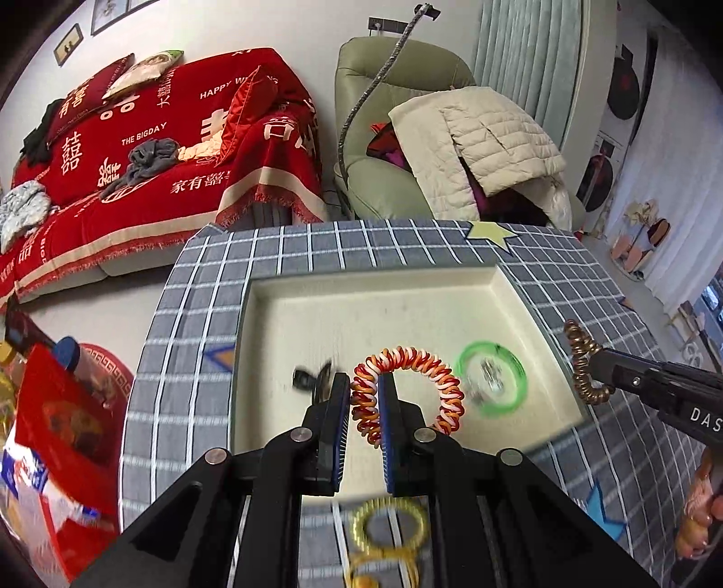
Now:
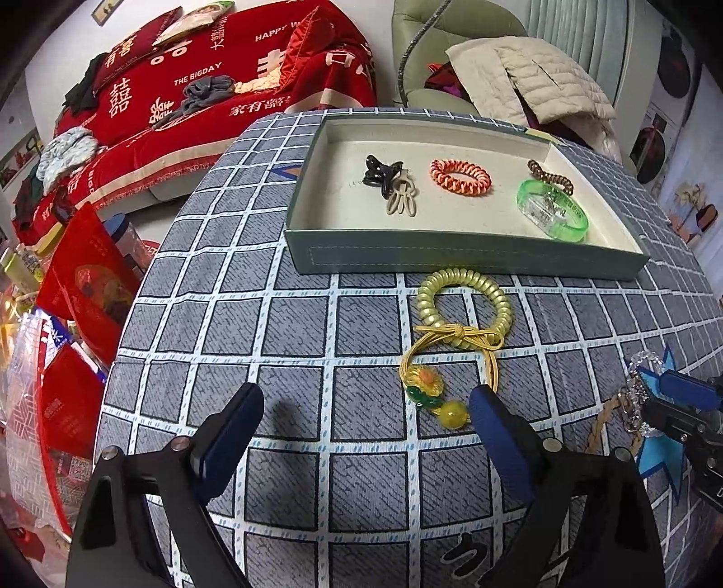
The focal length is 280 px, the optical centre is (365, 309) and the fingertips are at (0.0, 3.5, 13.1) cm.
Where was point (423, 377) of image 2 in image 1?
[358, 586]
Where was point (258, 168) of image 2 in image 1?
[190, 347]
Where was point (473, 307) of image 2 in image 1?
[397, 525]
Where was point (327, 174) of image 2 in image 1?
[259, 366]
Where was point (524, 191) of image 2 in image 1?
[464, 362]
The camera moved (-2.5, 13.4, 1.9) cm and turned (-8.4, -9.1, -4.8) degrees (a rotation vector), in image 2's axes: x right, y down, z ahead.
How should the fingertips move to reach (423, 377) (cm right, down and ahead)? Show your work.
In image 1: (358, 586)
Lens distortion: too large to triangulate
Estimated depth ≈ 12.4 cm
Right of the camera ≈ 2.7 cm
Down from the camera ≈ 3.1 cm
From the fingertips = (right, down, depth) - fingertips = (2.7, 3.1, 12.4) - (0.0, 3.5, 13.1) = (2.7, -0.4, -0.7) cm
Between the fingers? maybe
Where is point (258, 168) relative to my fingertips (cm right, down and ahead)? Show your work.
In image 1: (190, 347)
Lens distortion: too large to triangulate
Estimated depth ≈ 25.0 cm
Right of the camera ≈ -11.2 cm
Down from the camera ≈ -14.8 cm
From the fingertips = (right, down, depth) - fingertips = (-11.2, -14.8, 25.0) - (0.0, 3.5, 13.1) = (-11.2, -18.3, 11.9) cm
Between the fingers? no
